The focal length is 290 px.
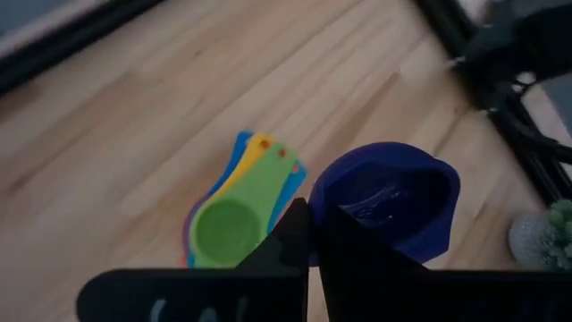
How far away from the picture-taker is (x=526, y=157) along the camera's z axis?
0.548 meters

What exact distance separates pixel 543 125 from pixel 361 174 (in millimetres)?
698

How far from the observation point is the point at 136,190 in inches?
11.36

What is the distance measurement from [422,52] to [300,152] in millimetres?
287

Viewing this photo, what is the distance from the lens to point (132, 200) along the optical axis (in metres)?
0.286

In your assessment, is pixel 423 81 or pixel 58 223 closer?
pixel 58 223

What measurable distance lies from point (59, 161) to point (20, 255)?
8.6 centimetres

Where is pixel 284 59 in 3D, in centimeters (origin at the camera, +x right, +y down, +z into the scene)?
(-0.4, -13.3, 36.9)

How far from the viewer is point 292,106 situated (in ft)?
1.205

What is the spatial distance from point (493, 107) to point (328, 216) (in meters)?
0.549

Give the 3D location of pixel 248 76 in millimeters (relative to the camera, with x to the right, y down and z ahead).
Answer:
(-47, -105, 348)

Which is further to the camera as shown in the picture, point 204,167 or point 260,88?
point 260,88

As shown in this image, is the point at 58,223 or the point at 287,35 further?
the point at 287,35

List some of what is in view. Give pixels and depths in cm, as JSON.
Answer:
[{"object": "dark blue measuring cup", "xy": [391, 199], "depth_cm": 12.6}, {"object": "green cup", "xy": [228, 229], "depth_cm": 26.0}, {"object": "bowl", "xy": [323, 207], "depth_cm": 9.5}]

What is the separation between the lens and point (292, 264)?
6.0 cm

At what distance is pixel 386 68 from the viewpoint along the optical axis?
0.438 metres

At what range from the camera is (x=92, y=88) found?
281 millimetres

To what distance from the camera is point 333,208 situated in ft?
0.310
